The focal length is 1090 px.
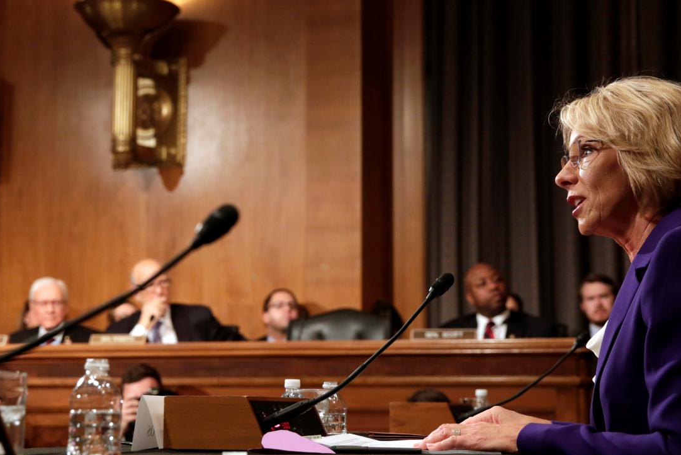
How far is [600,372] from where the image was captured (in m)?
1.84

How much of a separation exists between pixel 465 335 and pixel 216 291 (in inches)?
118

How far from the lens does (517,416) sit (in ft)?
5.99

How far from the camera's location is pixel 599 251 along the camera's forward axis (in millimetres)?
7182

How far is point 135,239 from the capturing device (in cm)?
791

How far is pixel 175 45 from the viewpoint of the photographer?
311 inches

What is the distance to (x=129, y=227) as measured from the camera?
26.0 feet

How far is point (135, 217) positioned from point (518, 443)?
6472 millimetres

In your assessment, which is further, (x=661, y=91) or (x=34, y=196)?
(x=34, y=196)

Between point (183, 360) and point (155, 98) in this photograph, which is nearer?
point (183, 360)

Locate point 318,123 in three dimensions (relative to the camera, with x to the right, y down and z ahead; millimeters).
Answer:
(-153, -714, 7489)

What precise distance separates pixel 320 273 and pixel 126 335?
215 cm

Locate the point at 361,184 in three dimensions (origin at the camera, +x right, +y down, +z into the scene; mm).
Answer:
(142, -285, 7338)

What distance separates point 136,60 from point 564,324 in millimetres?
3390

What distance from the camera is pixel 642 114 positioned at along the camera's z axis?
6.24ft

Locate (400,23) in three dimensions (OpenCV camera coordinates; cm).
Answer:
(43, -145, 779)

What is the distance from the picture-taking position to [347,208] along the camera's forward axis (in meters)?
7.36

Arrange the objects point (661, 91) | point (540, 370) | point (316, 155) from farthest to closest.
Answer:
point (316, 155)
point (540, 370)
point (661, 91)

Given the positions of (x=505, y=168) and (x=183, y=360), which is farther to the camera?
(x=505, y=168)

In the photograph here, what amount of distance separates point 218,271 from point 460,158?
186 centimetres

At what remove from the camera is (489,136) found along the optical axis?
24.4 ft

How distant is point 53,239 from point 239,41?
201 cm

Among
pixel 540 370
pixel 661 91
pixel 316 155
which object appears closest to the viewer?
pixel 661 91
